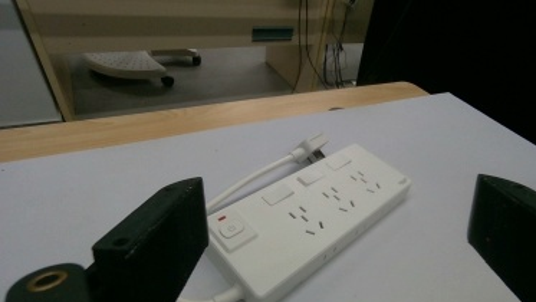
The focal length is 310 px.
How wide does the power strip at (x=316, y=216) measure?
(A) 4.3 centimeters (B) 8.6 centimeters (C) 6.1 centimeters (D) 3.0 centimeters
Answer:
B
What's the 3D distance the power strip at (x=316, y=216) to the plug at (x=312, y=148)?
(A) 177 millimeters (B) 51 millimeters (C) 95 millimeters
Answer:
C
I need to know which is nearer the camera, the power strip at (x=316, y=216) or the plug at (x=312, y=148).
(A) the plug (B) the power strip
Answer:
B
